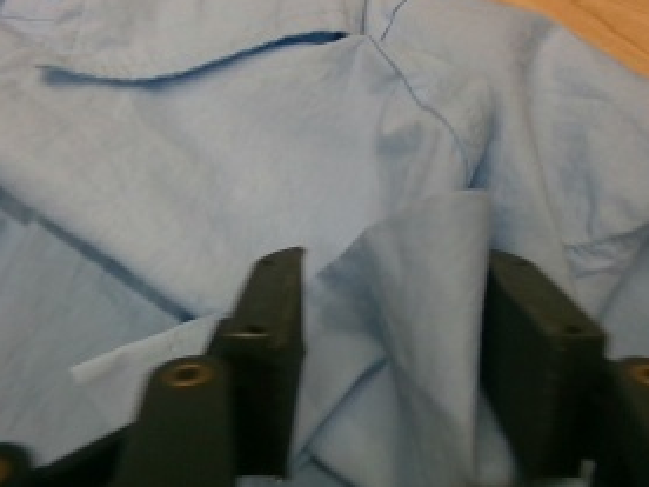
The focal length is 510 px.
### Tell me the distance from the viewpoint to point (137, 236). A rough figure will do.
0.11 m

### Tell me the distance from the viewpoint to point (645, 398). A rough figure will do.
0.06 m

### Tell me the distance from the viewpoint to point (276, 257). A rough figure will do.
0.10 m

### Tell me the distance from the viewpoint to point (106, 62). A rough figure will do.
0.15 m

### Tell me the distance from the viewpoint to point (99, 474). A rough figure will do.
0.06 m

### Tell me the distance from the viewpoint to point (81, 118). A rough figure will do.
0.14 m

